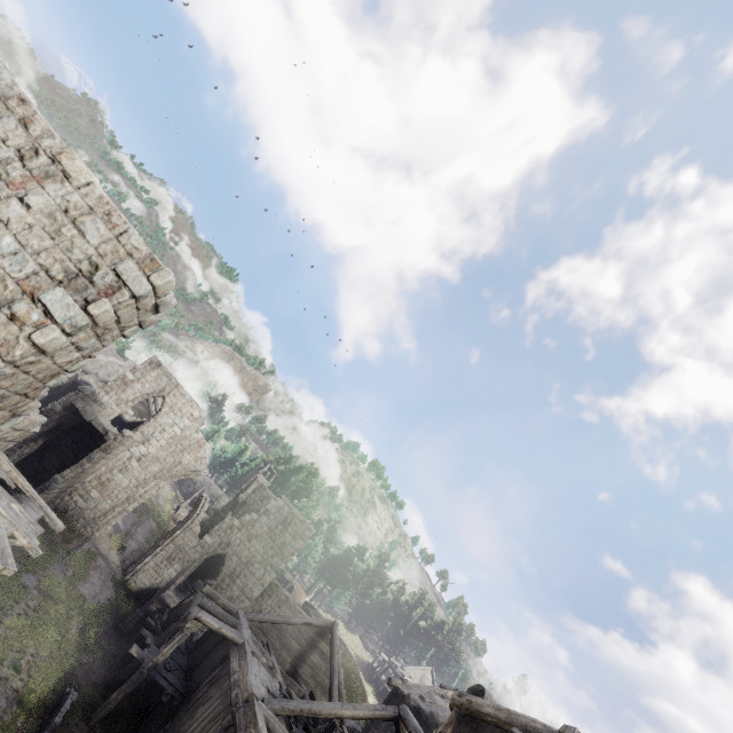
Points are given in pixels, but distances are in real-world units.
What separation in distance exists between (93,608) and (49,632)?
334 cm

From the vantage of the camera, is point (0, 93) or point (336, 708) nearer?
point (0, 93)

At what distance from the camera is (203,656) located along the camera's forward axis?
17.8 m

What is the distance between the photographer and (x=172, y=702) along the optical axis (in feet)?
49.9

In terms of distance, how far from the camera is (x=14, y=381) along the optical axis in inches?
258

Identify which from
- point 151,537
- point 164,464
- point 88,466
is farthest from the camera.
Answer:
point 151,537

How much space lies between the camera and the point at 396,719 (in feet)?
45.2

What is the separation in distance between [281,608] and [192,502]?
36.5 meters

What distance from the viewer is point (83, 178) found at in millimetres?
6656

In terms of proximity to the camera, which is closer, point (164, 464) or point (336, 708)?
point (336, 708)

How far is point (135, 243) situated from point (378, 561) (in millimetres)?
66512

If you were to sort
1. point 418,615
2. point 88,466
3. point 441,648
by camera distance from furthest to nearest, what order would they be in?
point 418,615 → point 441,648 → point 88,466

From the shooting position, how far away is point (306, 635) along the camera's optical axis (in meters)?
21.7

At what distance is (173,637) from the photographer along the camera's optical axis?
15.9 metres

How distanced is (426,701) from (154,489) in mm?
23540

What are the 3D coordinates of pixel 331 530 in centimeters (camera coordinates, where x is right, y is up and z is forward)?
(-717, -3374, 7525)

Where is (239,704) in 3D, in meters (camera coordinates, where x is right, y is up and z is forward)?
(-4.29, -11.46, 12.41)

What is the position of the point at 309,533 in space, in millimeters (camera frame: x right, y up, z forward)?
(-4679, -13754, 30250)

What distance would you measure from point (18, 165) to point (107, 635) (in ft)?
75.5

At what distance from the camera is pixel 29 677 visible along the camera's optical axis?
1347 centimetres

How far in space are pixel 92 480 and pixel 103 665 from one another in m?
11.7

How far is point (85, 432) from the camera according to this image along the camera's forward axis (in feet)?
83.1

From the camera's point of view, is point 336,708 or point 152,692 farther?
point 152,692
